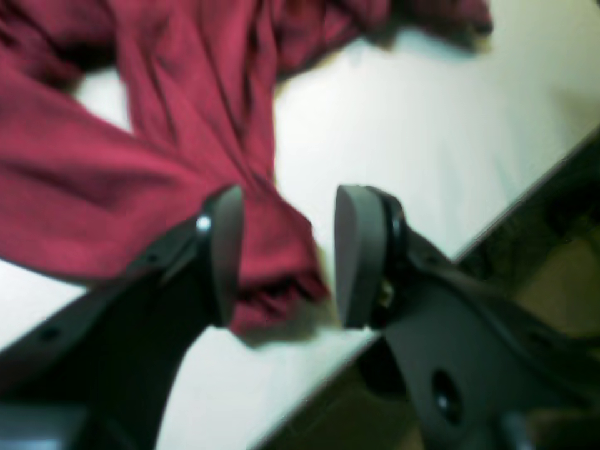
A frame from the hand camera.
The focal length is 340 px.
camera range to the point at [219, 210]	9 cm
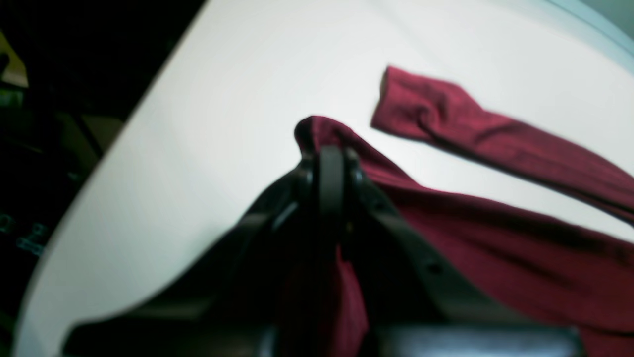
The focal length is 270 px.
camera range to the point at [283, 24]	31 cm
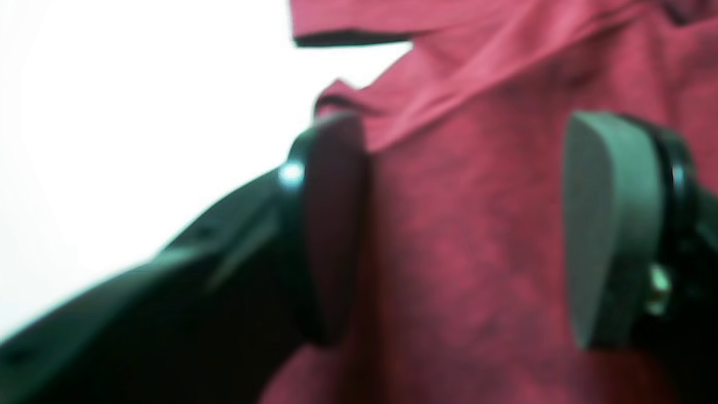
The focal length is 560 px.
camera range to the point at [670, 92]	15 cm
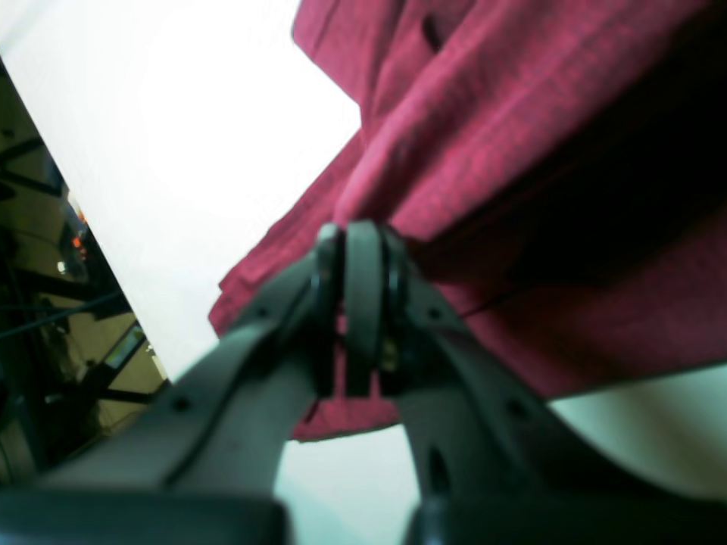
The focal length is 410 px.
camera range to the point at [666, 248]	14 cm
